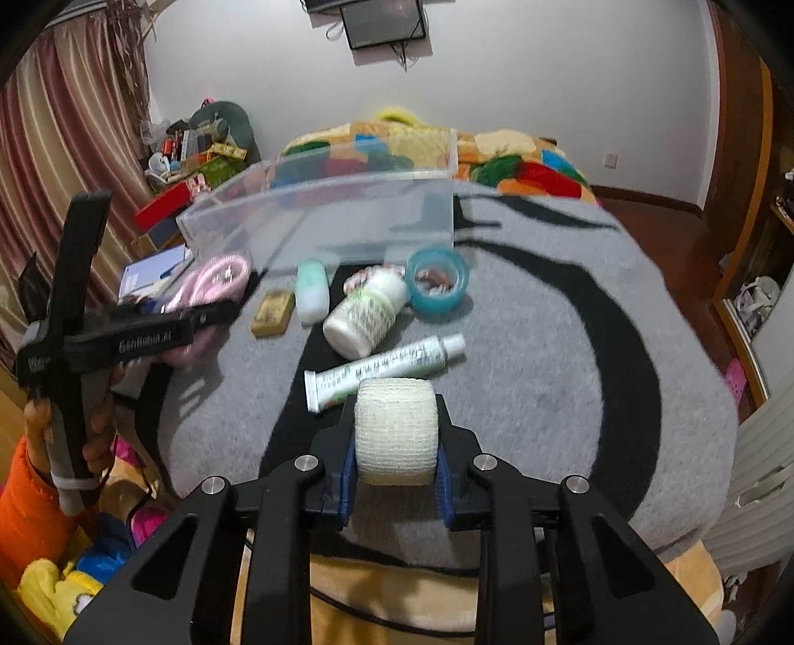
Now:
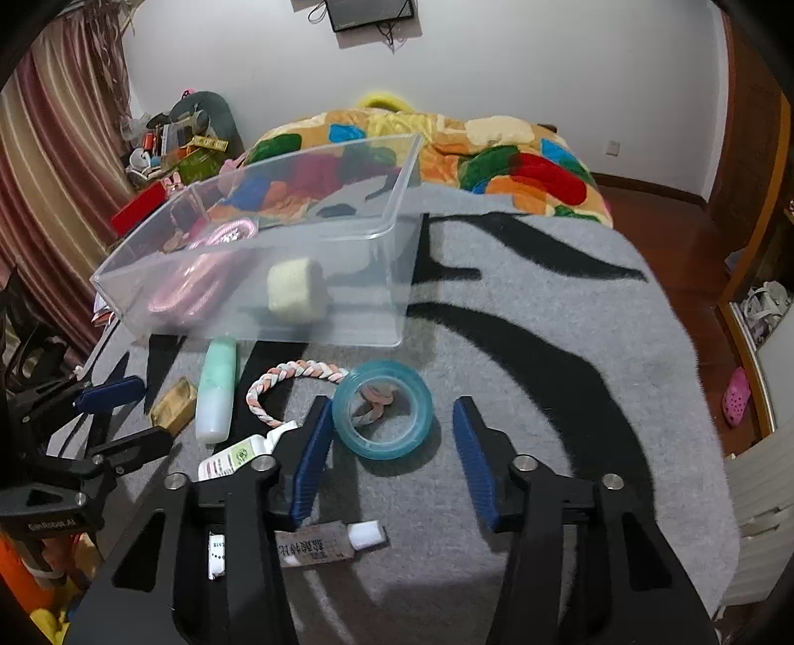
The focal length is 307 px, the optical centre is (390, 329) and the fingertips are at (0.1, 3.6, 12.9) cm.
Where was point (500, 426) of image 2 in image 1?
[526, 296]
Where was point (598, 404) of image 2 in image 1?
[590, 288]
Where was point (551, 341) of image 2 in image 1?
[553, 257]
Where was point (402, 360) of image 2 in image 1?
[452, 253]
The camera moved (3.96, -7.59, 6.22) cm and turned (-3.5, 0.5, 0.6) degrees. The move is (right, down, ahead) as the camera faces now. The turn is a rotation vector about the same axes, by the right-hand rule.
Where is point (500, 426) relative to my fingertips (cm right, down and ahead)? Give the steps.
Same point in image 1: (526, 296)
Lens distortion: too large to triangulate
Depth ≈ 12.2 cm
Right of the camera ≈ 4.8 cm
Down from the camera ≈ 4.2 cm
Offset = (right, down, depth) - fingertips = (4.8, 4.2, 12.2) - (0.1, 3.6, 12.9) = (4.7, 0.6, -0.7) cm
Is that point where the fingertips would close? maybe
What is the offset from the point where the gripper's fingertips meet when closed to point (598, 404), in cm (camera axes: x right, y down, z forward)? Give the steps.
Same point in image 1: (590, 288)
Lens distortion: too large to triangulate
Depth ≈ 11.5 cm
Right of the camera ≈ 9.6 cm
Down from the camera ≈ 3.5 cm
Offset = (right, down, depth) - fingertips = (9.6, 3.5, 11.5) - (0.1, 3.6, 12.9) = (9.5, -0.1, -1.4) cm
Is that point where the fingertips would close? no
